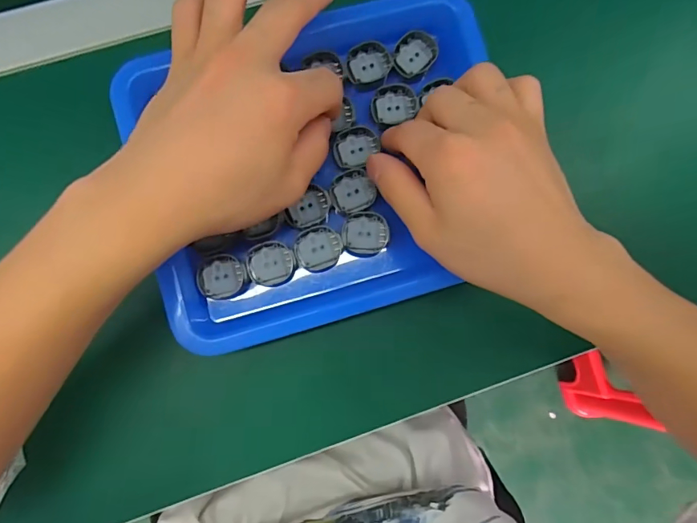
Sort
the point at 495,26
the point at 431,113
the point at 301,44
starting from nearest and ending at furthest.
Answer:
the point at 431,113 < the point at 301,44 < the point at 495,26

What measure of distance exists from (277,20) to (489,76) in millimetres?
109

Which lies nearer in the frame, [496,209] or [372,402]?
[496,209]

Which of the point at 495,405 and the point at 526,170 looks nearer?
the point at 526,170

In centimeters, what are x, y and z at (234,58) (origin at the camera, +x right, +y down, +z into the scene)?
(-4.9, -8.8, 19.5)

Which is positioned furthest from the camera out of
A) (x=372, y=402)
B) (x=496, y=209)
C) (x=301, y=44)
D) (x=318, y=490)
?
(x=318, y=490)

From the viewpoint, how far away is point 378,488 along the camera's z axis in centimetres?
38.1

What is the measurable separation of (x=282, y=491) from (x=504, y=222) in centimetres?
28.8

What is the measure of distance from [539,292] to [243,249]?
0.532ft

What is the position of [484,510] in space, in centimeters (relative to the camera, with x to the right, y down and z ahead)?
(9.3, 17.0, 30.7)

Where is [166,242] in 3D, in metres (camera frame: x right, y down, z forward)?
(-0.080, -0.008, 0.198)

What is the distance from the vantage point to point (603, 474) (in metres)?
0.97

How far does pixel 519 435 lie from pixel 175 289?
0.97m

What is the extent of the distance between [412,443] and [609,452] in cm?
80.2

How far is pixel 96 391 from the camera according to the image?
29.6cm

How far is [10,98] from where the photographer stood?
11.92 inches

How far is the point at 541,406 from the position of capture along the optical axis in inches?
39.60

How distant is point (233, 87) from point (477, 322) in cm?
20.8

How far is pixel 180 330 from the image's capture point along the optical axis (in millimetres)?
248

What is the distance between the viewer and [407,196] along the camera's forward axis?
23.6cm

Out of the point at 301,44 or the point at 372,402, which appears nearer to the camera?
the point at 301,44

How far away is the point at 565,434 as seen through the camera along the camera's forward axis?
3.313 ft

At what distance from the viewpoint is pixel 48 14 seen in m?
0.29
